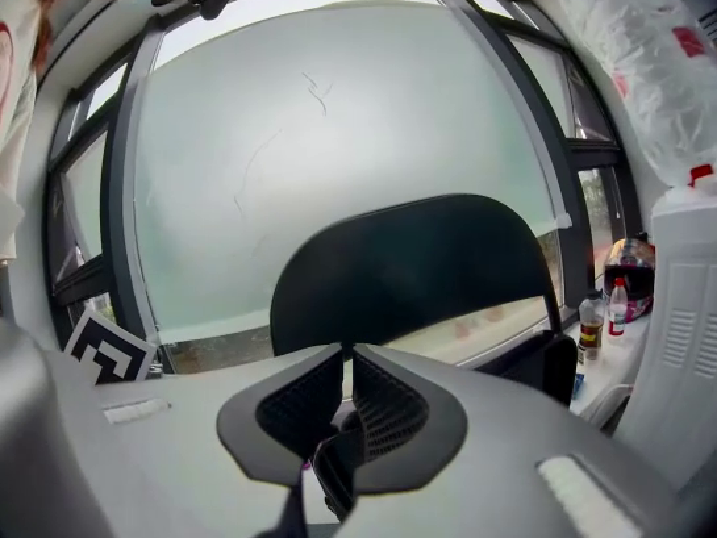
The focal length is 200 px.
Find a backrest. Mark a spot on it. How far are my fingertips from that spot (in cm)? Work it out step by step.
Where the fingertips would meet: pixel (338, 341), depth ≈ 10.7 cm
Backrest: pixel (388, 274), depth ≈ 25.3 cm
Ahead = object depth - fingertip depth = 25.3 - 10.7 = 14.6 cm
Right of the fingertips ≈ 5.5 cm
Down from the fingertips ≈ -1.9 cm
Total distance = sqrt(ahead^2 + right^2 + down^2) = sqrt(14.6^2 + 5.5^2 + (-1.9)^2) = 15.7 cm
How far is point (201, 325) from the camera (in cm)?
52.7
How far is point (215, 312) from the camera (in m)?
0.528
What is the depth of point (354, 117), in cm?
54.2
